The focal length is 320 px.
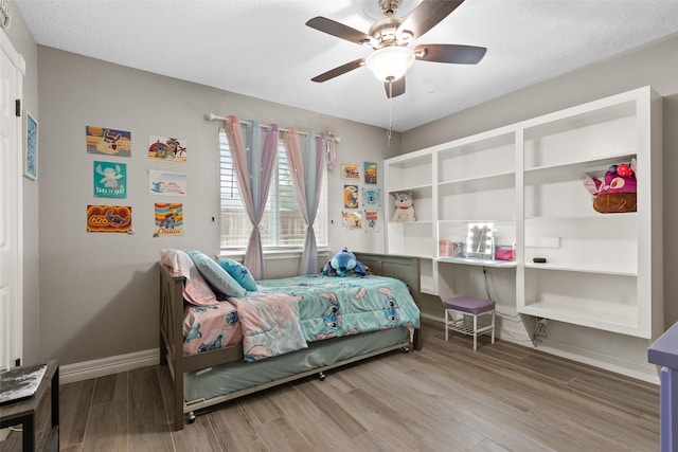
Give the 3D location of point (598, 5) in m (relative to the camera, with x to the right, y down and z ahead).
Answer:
(1.59, -1.35, 1.97)

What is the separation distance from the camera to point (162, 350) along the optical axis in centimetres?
271

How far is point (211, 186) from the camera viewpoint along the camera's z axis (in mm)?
3006

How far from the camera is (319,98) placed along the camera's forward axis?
10.8 ft

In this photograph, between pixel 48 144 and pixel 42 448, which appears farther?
pixel 48 144

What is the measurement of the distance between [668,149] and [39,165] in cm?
455

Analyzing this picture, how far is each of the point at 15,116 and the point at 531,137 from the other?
12.7ft

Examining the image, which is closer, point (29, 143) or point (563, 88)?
point (29, 143)

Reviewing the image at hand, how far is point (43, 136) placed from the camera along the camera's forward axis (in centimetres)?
235

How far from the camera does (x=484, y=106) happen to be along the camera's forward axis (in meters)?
3.46

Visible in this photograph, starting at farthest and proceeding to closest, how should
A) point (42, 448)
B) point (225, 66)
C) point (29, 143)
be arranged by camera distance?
point (225, 66) → point (29, 143) → point (42, 448)

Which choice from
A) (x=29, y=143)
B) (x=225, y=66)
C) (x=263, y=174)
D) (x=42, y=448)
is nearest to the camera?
(x=42, y=448)

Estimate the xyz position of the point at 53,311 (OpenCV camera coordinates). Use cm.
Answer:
(-210, 63, 237)

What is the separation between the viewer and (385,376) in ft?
8.03

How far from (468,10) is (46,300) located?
11.5 ft

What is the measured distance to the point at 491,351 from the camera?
291cm

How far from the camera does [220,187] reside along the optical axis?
10.1 feet

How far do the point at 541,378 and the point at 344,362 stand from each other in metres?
1.47

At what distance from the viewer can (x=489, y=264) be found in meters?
2.97

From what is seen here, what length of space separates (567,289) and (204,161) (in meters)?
3.46

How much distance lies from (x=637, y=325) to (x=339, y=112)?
322 cm

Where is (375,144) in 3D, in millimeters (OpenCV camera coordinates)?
(475, -1060, 4188)

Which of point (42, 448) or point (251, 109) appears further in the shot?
point (251, 109)
